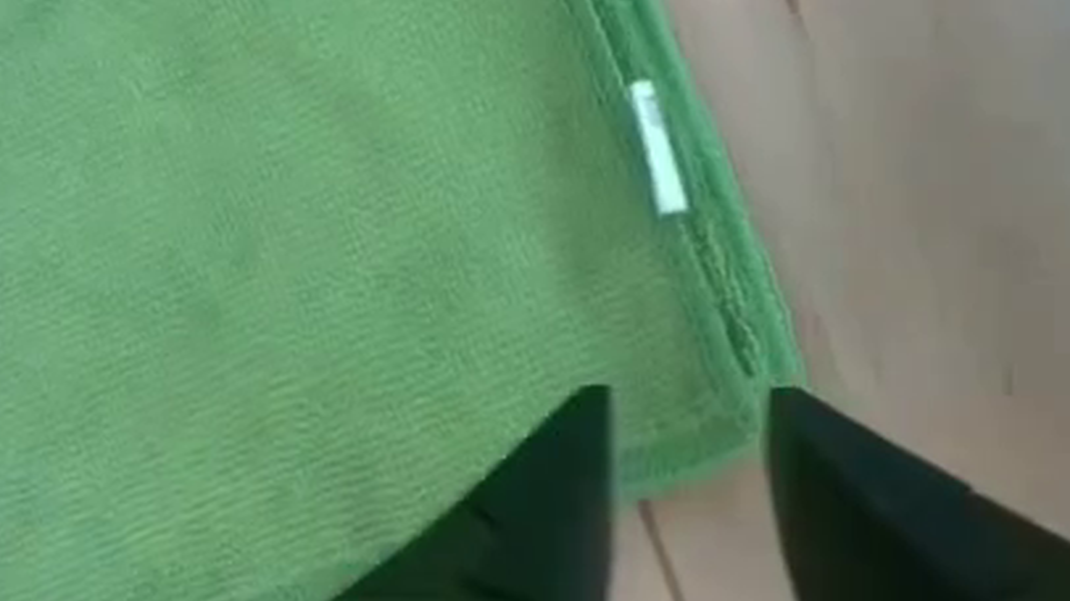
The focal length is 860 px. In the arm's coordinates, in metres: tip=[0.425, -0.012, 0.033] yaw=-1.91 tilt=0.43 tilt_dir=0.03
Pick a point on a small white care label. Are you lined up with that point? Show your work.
Small white care label: pixel (647, 109)
Going straight down, the gripper lands at: (731, 396)
Offset right in the picture ≈ -0.014 m
Offset up in the picture ≈ 0.050 m
Picture right, in the arm's axes = (cos(yaw), sin(yaw)) = (cos(-1.91), sin(-1.91)) = (-0.333, -0.943)
Picture up, in the arm's axes = (-sin(yaw), cos(yaw)) = (0.943, -0.333)
Move = offset right · picture right + offset up · picture up = -0.014 · (-0.333, -0.943) + 0.050 · (0.943, -0.333) = (0.052, -0.003) m
Goal = tip + move = (0.425, -0.012) + (0.052, -0.003) = (0.477, -0.015) m
Length of the move = √(0.052² + (-0.003)²) = 0.052 m
Lined up (within 0.02 m)? 0.052 ≥ 0.02, so no
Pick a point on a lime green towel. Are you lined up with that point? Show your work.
Lime green towel: pixel (230, 238)
Going straight down, the gripper lands at: (731, 396)
Offset right in the picture ≈ -0.094 m
Offset up in the picture ≈ 0.028 m
Picture right, in the arm's axes = (cos(yaw), sin(yaw)) = (cos(-1.91), sin(-1.91)) = (-0.333, -0.943)
Picture up, in the arm's axes = (-sin(yaw), cos(yaw)) = (0.943, -0.333)
Move = offset right · picture right + offset up · picture up = -0.094 · (-0.333, -0.943) + 0.028 · (0.943, -0.333) = (0.058, 0.079) m
Goal = tip + move = (0.425, -0.012) + (0.058, 0.079) = (0.483, 0.067) m
Length of the move = √(0.058² + 0.079²) = 0.098 m
Lined up (within 0.02 m)? 0.098 ≥ 0.02, so no
